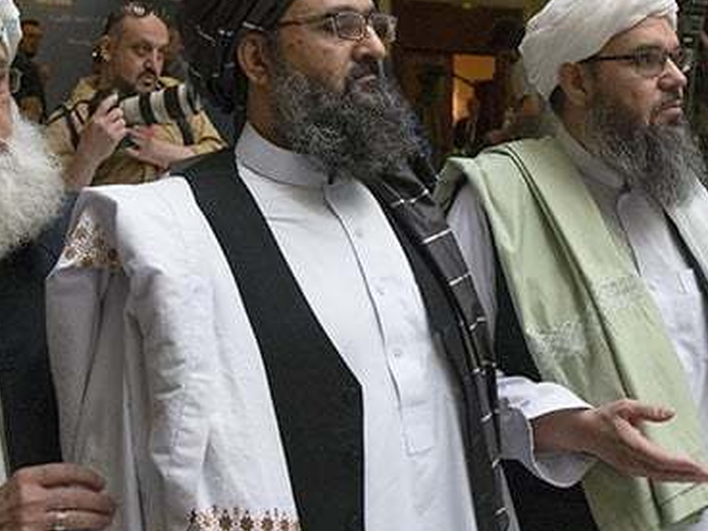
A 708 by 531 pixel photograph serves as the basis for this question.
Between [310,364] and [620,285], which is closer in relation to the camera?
[310,364]

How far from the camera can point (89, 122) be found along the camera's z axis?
3.59 meters

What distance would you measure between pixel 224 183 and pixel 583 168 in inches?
30.0

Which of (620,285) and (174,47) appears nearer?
(620,285)

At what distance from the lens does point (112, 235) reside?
1.63 m

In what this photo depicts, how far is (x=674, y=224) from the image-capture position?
2.31 meters

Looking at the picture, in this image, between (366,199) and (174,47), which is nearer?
(366,199)

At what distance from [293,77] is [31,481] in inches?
23.4

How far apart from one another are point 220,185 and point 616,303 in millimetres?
647

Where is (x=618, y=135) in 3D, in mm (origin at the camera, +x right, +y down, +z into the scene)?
(405, -200, 2294)

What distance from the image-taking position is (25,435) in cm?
165

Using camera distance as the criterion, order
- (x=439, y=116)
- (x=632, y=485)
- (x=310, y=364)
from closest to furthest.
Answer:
(x=310, y=364) → (x=632, y=485) → (x=439, y=116)

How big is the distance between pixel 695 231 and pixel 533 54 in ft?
1.29

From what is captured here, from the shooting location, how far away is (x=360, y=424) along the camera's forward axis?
66.6 inches

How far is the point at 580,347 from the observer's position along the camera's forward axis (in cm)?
212

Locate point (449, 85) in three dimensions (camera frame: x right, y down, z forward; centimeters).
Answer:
(96, -182, 1524)

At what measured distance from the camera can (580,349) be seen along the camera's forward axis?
2116mm

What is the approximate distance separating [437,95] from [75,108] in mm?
6090

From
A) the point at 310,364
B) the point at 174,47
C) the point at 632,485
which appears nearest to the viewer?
the point at 310,364

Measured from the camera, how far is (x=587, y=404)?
80.0 inches

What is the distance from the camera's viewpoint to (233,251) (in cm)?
171

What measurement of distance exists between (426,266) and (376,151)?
6.2 inches

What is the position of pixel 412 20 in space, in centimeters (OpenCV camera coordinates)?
(59, -245, 1511)
